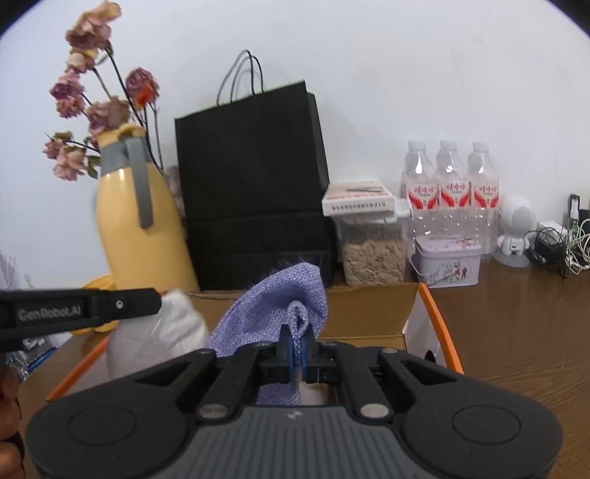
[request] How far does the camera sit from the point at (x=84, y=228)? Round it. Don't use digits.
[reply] twenty-seven inches
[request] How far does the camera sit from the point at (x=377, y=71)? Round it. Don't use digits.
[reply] fifteen inches
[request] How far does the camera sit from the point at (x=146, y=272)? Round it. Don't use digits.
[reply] fourteen inches
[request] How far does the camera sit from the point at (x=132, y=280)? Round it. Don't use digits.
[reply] fourteen inches
